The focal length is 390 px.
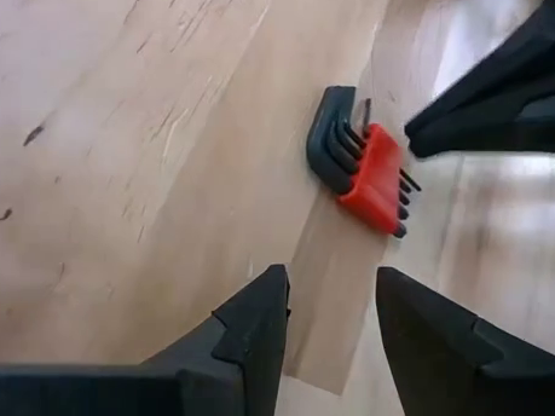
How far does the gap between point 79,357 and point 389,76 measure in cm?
15.1

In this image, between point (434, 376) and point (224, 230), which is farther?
point (224, 230)

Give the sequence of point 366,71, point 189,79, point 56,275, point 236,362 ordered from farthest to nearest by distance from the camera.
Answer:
point 366,71 → point 189,79 → point 56,275 → point 236,362

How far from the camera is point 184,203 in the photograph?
4.23 inches

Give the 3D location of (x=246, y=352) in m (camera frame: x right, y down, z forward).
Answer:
(-0.005, 0.022, 0.060)

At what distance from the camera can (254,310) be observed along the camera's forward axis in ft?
0.25

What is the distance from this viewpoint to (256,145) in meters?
0.12

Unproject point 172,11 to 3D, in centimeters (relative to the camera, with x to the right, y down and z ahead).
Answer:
(-2.9, -5.4, 11.0)

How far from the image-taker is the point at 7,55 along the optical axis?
86mm

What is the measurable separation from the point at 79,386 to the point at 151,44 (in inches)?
3.65

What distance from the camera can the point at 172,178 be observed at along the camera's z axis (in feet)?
0.35

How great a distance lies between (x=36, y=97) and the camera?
8.8 centimetres

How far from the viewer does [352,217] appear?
0.15 meters

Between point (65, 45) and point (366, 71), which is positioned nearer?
point (65, 45)

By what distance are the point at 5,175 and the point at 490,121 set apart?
12.8 cm

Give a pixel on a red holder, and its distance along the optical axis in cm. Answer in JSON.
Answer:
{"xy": [362, 165], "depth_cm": 14.2}

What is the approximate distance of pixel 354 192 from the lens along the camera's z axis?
0.453ft

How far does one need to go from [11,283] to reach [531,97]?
0.14m
